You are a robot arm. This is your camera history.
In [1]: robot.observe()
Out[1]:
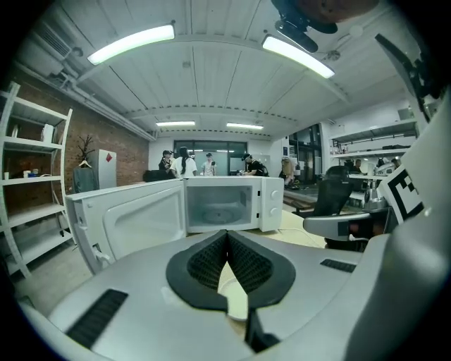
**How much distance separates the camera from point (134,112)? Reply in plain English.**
Around 7.6 ft.

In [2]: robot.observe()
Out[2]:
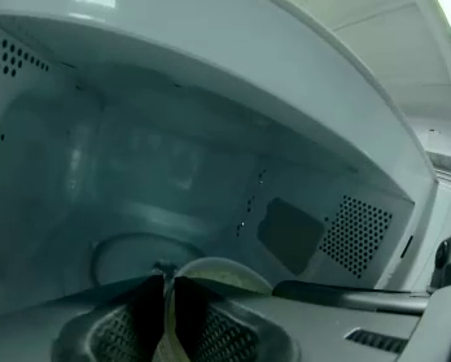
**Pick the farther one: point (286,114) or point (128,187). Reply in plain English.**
That's point (128,187).

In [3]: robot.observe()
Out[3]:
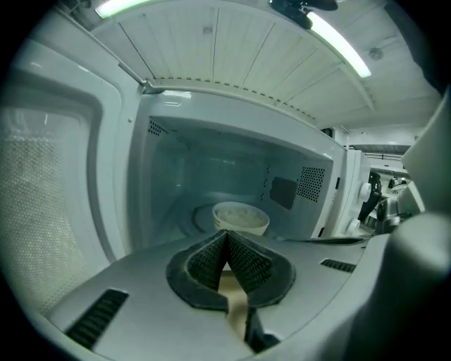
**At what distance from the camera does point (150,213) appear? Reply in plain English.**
About 0.4 ft from the camera.

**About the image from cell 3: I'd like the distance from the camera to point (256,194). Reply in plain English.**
That's 1.4 ft.

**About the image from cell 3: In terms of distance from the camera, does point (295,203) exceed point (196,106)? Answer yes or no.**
Yes.

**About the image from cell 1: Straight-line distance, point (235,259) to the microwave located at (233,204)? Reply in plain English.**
approx 1.2 ft

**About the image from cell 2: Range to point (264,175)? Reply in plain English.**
The camera is 1.1 ft from point (264,175).

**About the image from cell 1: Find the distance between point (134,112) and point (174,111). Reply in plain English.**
Around 4.3 ft, point to point.

